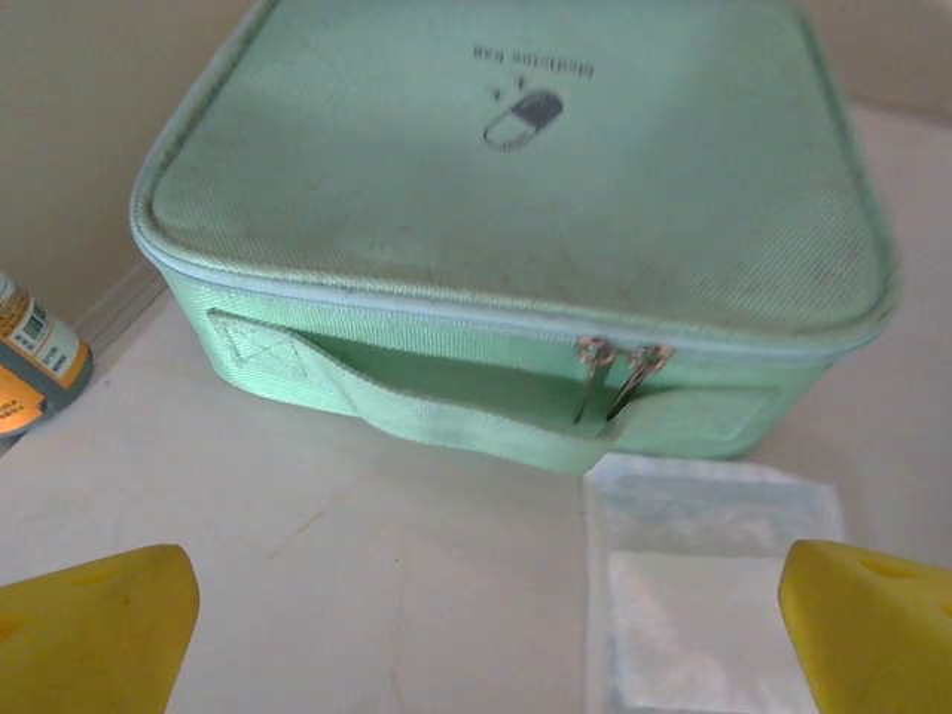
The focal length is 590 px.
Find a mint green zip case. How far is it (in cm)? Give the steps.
Position in the image: (521, 223)
Edges: (134, 235), (890, 235)
Span in the image = 890 - 134 = 756 px
Physical span: about 24.2 cm
Depth = focal length * physical span / span in the image = 590 * 24.2 / 756 = 18.9 cm
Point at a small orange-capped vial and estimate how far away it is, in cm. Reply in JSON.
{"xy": [33, 365], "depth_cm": 22.8}
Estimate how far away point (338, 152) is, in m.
0.207
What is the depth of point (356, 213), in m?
0.189
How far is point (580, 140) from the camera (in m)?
0.219
